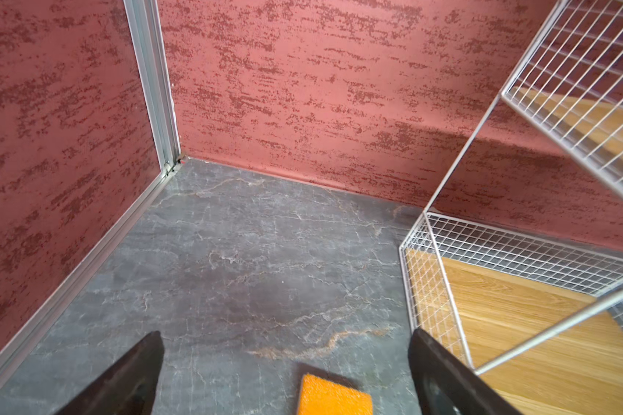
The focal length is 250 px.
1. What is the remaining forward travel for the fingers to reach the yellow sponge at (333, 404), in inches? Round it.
3 inches
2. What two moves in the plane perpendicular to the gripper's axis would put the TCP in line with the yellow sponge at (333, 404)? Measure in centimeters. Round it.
right 5 centimeters, then down 17 centimeters
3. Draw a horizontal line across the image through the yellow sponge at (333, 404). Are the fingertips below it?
no
